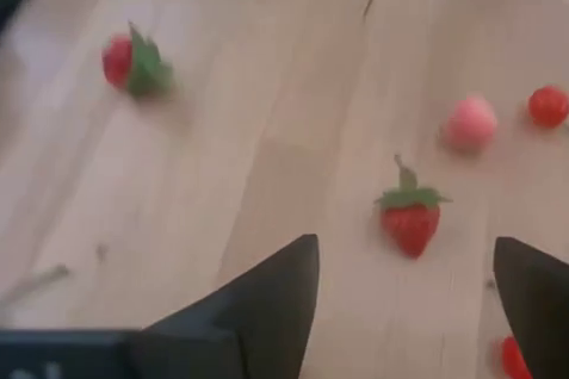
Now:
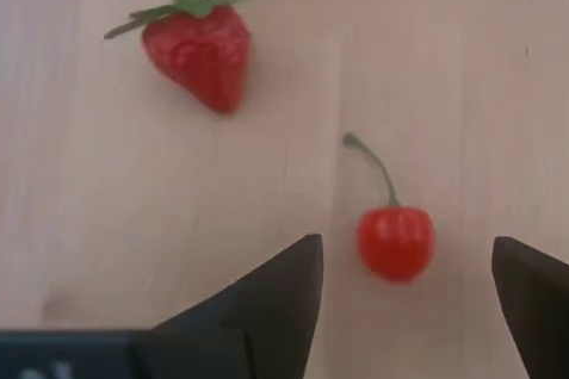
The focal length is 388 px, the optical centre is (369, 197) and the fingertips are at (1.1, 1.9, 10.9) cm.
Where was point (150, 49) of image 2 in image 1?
[386, 220]
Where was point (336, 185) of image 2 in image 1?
[481, 316]
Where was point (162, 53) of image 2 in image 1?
[394, 224]
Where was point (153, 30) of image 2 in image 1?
[392, 211]
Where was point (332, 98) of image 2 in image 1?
[479, 254]
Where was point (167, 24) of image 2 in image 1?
[401, 210]
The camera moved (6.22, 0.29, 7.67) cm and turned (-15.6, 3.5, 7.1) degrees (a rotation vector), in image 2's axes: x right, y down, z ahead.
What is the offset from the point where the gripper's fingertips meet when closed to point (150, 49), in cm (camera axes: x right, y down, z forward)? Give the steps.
Match in image 1: (386, 220)
Lens distortion: small
With the camera's turn undone = (386, 220) rotated by (15.6, -3.5, -7.1) degrees = (358, 112)
Parallax in x = 358 - 150 = 208 px
Pixels from centre = 358 - 369 = -11 px
Depth = (focal length * move right - pixels from centre * move ahead) / parallax = (388 * 6.22 - (-11) * 7.67) / 208 = (2413.36 - (-84.37)) / 208 = 2497.73 / 208 = 12.0 cm
Right of the camera = (x - centre x) * depth / focal length = (150 - 369) * 12.0 / 388 = -6.8 cm
Down from the camera = (y - centre y) * depth / focal length = (49 - 197) * 12.0 / 388 = -4.6 cm
From the fingertips = (right, down, depth) - fingertips = (-6.8, -4.6, 12.0) - (1.1, 1.9, 10.9) = (-7.9, -6.5, 1.1) cm
Would the fingertips close on that exact spot? no
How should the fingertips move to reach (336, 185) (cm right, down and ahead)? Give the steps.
Match in image 1: (481, 316)
Lens distortion: small
With the camera's turn undone = (481, 316) rotated by (15.6, -3.5, -7.1) degrees = (459, 194)
Parallax in x = 459 - 336 = 123 px
Pixels from centre = 459 - 369 = 90 px
Depth = (focal length * move right - pixels from centre * move ahead) / parallax = (388 * 6.22 - 90 * 7.67) / 123 = (2413.36 - 690.3) / 123 = 1723.06 / 123 = 14.0 cm
Right of the camera = (x - centre x) * depth / focal length = (336 - 369) * 14.0 / 388 = -1.2 cm
Down from the camera = (y - centre y) * depth / focal length = (185 - 197) * 14.0 / 388 = -0.4 cm
From the fingertips = (right, down, depth) - fingertips = (-1.2, -0.4, 14.0) - (1.1, 1.9, 10.9) = (-2.3, -2.3, 3.1) cm
Would the fingertips close on that exact spot? no
